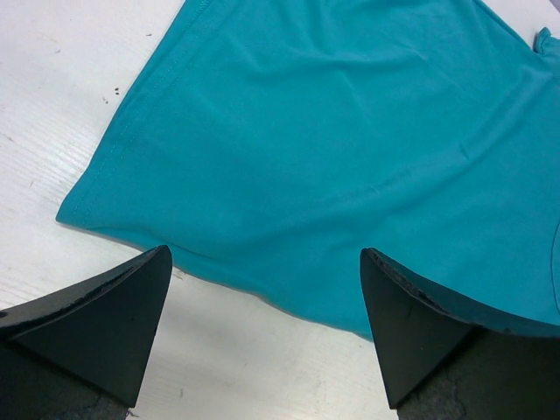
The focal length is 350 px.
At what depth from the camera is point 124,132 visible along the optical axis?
0.775 ft

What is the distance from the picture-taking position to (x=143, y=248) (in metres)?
0.234

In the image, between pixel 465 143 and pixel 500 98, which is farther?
pixel 500 98

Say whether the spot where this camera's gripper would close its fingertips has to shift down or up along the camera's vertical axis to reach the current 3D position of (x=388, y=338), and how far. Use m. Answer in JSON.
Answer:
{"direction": "down", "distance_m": 0.023}

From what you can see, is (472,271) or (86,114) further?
(472,271)

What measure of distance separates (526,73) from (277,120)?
0.363m

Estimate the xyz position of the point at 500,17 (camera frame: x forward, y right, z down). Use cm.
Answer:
(43.2, 28.3, -25.0)

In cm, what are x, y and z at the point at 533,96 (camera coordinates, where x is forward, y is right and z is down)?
(43.1, 32.4, -14.9)

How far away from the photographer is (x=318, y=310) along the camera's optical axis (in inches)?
11.02

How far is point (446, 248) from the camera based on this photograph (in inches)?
13.65

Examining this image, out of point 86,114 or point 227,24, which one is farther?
point 227,24

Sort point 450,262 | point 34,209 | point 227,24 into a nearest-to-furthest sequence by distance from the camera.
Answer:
point 34,209
point 227,24
point 450,262

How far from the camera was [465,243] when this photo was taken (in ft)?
1.179

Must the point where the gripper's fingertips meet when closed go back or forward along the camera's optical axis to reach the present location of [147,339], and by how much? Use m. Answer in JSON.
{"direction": "back", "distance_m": 0.026}

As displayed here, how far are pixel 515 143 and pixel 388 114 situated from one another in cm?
19.7

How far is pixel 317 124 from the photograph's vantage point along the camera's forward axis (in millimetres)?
299

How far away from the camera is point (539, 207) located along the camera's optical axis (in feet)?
1.374

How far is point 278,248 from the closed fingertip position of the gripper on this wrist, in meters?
0.122

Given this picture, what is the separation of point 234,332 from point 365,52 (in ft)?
0.922

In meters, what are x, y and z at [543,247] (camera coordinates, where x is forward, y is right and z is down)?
(0.415, 0.325, 0.041)

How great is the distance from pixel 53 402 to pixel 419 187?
33.2cm

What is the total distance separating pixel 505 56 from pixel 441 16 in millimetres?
109

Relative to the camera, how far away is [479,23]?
1.333 feet

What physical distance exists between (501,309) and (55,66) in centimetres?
46.6

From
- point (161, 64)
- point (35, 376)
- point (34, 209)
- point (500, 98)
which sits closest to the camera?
point (35, 376)

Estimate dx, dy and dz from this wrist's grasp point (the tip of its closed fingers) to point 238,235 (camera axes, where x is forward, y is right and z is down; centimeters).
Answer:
(11.0, -2.5, -0.1)

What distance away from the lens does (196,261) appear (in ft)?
0.806
